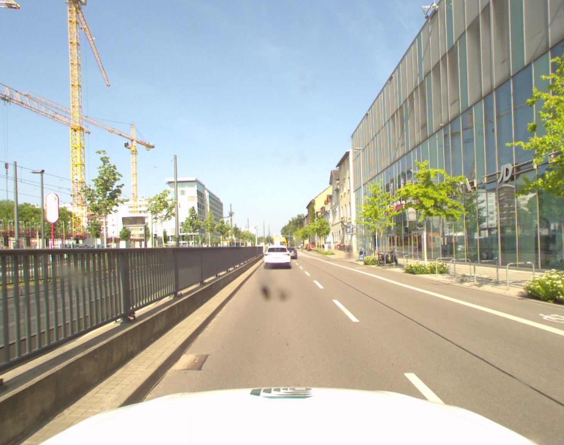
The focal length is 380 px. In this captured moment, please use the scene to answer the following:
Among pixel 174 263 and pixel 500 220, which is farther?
pixel 500 220

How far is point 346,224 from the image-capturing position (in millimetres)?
61442

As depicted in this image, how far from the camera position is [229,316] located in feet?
26.4

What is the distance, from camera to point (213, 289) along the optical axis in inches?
411

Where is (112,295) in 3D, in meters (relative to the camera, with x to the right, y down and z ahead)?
(-2.11, 0.90, 4.56)

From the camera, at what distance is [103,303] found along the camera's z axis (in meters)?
4.39

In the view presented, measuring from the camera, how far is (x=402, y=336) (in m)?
5.96

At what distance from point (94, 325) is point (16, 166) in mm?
38809

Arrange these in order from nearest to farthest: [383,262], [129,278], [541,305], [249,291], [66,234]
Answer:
[129,278] → [541,305] → [249,291] → [383,262] → [66,234]

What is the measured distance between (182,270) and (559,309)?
27.8 ft

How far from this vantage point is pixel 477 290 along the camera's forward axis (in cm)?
1215

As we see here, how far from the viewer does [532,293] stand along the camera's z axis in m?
10.3

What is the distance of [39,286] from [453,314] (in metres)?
7.56

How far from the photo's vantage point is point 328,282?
50.8 feet

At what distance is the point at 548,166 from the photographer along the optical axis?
9296 mm

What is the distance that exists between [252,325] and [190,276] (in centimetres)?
234

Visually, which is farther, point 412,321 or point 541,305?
point 541,305

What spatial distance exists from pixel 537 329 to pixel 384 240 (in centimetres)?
3499

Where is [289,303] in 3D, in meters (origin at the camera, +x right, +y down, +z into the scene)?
(0.20, 2.09, 9.62)

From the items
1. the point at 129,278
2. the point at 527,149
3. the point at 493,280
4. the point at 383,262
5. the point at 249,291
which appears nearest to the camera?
the point at 129,278

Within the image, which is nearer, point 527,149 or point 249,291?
point 527,149

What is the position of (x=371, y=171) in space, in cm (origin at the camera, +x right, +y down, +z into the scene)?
(1067, -600, 4579)

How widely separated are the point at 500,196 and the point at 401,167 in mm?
15923
